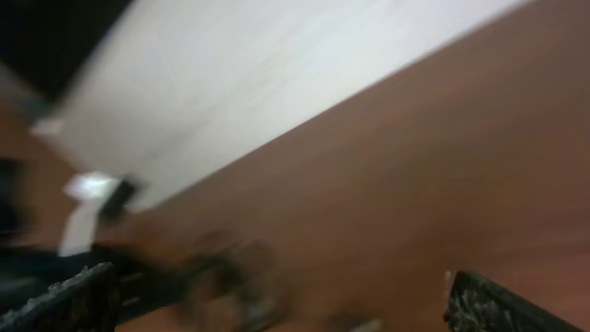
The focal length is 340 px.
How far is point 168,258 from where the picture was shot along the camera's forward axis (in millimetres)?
658

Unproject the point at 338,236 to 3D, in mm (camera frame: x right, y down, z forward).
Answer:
(48, 77, 383)

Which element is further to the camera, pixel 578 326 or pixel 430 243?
pixel 430 243

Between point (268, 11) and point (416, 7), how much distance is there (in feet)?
0.790

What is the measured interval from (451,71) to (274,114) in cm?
35.7

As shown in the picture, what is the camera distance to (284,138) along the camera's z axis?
0.718 metres

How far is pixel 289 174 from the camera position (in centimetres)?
57.1

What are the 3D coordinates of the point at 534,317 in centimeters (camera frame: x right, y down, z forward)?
(4.6, 2.9, 6.8)

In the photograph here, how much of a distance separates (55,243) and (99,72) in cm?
47.6

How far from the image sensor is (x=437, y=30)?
1.748ft

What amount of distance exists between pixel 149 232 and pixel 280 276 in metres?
0.578

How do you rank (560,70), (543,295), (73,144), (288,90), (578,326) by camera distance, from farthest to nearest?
(73,144)
(288,90)
(560,70)
(543,295)
(578,326)

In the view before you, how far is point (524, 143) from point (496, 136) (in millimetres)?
31

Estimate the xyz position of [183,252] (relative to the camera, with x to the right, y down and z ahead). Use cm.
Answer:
(-20.5, 16.0, 63.2)

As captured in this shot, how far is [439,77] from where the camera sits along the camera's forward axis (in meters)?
0.480

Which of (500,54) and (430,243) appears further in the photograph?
(500,54)

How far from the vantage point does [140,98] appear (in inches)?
30.95

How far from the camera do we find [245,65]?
25.99 inches

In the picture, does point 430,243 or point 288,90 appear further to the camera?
point 288,90

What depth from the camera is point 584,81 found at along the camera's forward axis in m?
0.312

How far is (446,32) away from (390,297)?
431mm

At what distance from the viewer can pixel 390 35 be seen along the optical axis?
55.5cm

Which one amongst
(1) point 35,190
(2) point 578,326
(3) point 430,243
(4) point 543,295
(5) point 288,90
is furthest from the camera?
(1) point 35,190
